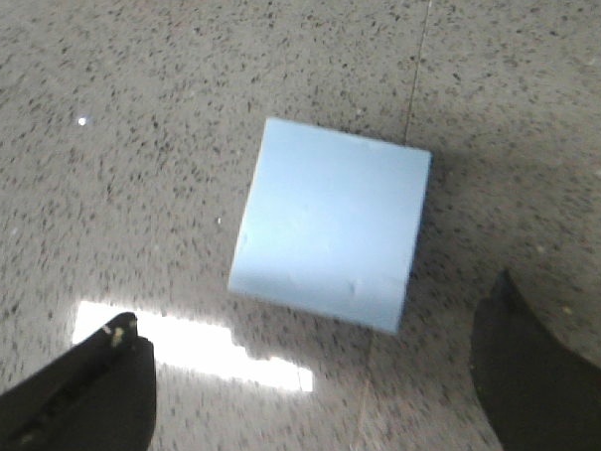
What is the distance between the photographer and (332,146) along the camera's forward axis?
171 millimetres

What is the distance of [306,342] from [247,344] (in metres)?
0.027

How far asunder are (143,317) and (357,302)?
0.112 metres

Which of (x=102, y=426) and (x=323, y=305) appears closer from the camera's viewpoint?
(x=102, y=426)

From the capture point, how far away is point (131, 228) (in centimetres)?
23.1

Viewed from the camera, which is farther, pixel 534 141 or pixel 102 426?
pixel 534 141

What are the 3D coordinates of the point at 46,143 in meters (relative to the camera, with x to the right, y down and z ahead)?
(-0.123, -0.040, 0.237)

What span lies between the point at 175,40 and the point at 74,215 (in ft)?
0.321

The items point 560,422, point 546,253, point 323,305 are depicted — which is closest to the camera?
point 560,422

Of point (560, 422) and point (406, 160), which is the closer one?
point (560, 422)

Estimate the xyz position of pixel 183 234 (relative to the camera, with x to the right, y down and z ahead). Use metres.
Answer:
(-0.055, 0.004, 0.230)

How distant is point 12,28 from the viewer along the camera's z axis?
245 mm

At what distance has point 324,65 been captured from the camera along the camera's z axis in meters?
0.234

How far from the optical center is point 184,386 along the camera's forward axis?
0.737 feet

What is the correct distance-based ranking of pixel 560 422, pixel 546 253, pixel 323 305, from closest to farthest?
1. pixel 560 422
2. pixel 323 305
3. pixel 546 253

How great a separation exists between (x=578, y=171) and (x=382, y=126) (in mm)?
90

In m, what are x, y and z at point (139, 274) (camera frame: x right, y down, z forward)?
(-0.075, 0.023, 0.229)

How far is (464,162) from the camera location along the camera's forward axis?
22.6 centimetres

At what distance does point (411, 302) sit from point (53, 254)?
16.7 cm

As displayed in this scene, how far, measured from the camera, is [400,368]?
220mm

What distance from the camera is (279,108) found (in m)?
0.233

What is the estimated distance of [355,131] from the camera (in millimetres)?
230

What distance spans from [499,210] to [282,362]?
0.393 feet
